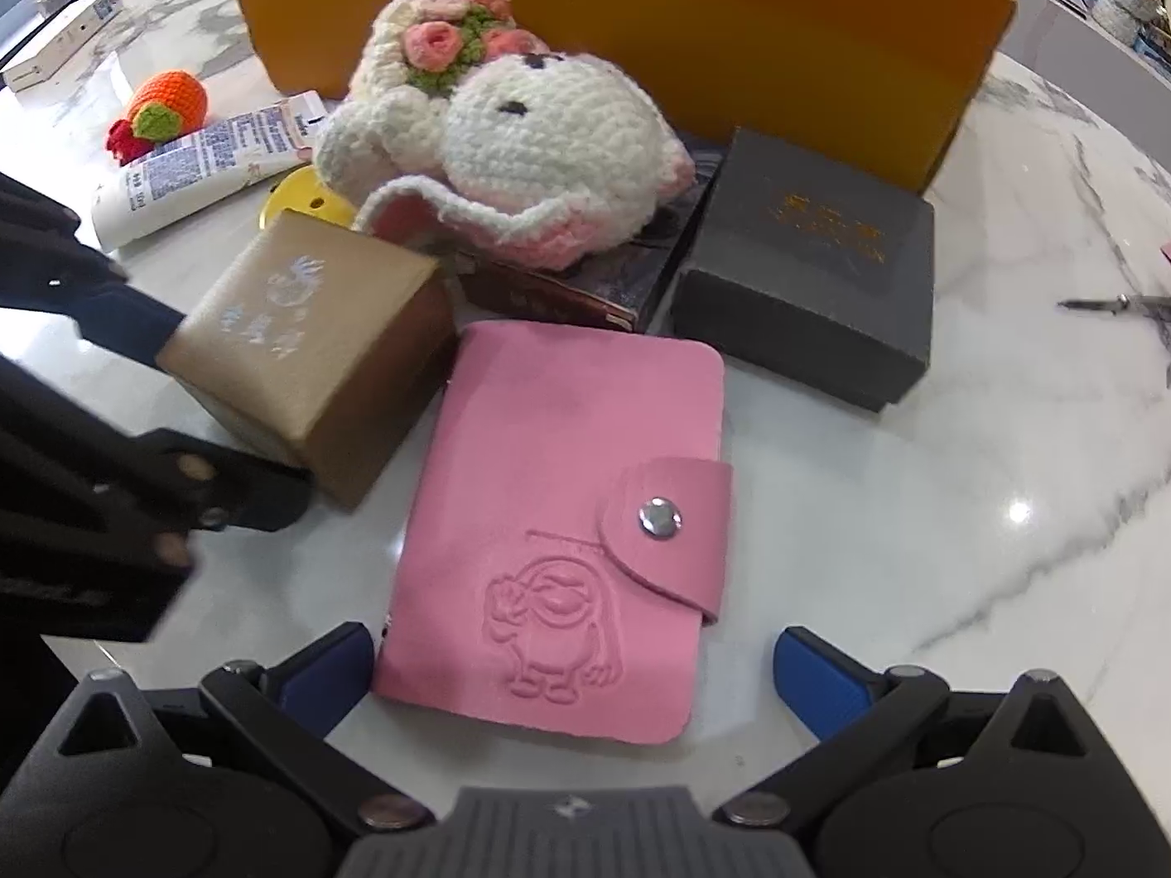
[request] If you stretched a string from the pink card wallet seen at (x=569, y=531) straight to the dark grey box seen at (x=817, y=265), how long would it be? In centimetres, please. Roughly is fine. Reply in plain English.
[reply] A straight line from the pink card wallet seen at (x=569, y=531) to the dark grey box seen at (x=817, y=265) would be 10 centimetres long.
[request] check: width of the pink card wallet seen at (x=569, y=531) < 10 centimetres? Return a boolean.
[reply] true
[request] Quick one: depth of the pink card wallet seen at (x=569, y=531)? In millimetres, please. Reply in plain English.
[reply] The pink card wallet seen at (x=569, y=531) has a depth from the camera of 142 millimetres.
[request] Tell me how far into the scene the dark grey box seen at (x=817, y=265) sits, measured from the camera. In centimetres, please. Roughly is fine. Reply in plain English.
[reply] The dark grey box seen at (x=817, y=265) has a depth from the camera of 16 centimetres.
